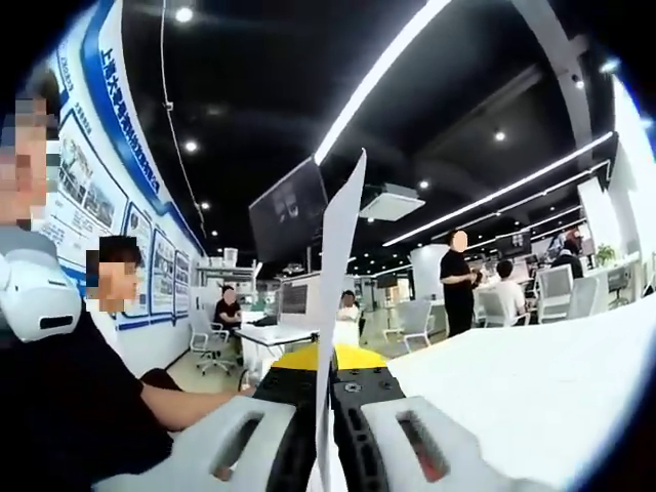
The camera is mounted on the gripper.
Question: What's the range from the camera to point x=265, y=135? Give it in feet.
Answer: Close to 7.4ft.

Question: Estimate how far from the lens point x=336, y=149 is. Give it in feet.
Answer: 8.7ft or so.

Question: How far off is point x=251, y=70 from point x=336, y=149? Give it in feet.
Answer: ~5.1ft

